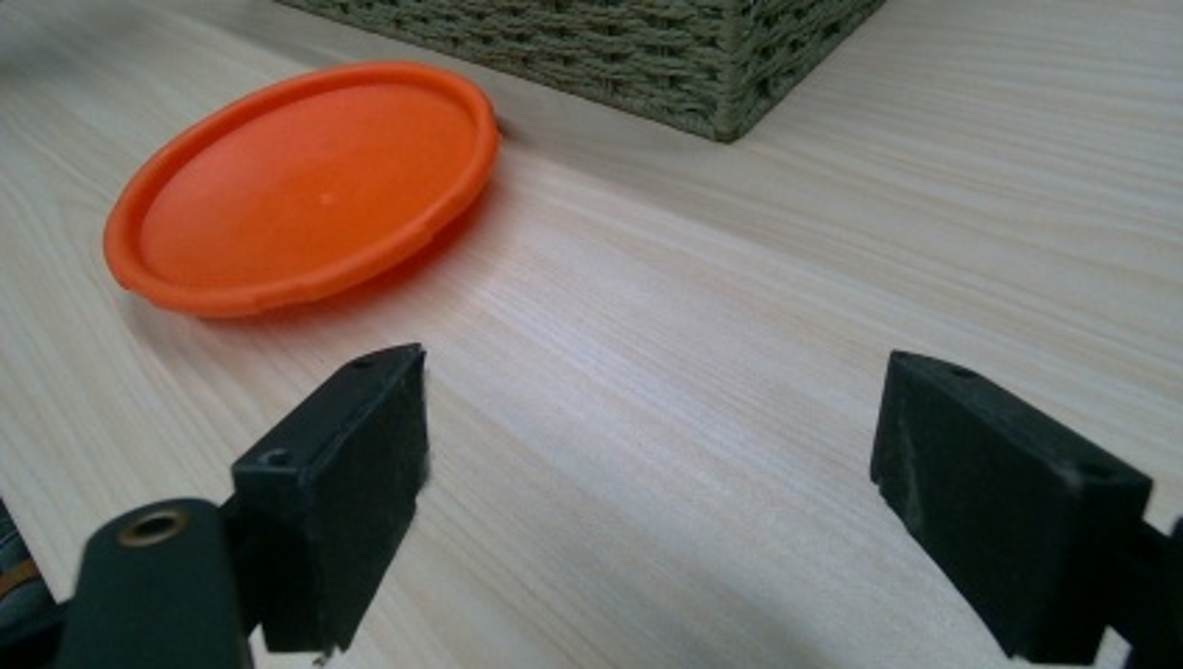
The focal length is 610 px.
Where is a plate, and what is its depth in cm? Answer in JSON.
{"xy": [299, 182], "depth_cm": 25.2}
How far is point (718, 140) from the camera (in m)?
0.238
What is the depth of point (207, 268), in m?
0.218
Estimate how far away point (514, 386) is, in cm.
18.0
